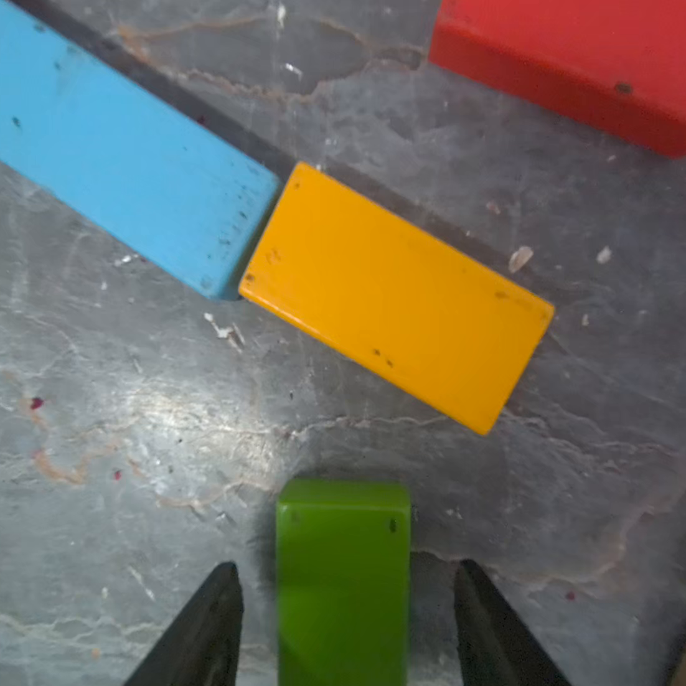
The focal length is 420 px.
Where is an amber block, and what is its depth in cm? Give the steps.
Location: (394, 296)
Edge pixels: (267, 226), (522, 373)
Span in pixels = sqrt((522 - 267)^2 + (373 - 226)^2) = 294 px
True span ≈ 6.0 cm
Depth = focal length * true span / span in pixels = 420 * 6.0 / 294 = 8.6 cm
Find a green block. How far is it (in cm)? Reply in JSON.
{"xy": [345, 617], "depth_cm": 9.2}
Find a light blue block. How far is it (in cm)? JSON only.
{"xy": [87, 137], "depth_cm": 9.0}
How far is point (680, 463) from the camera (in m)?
0.100
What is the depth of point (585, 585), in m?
0.104
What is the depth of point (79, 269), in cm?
10.7
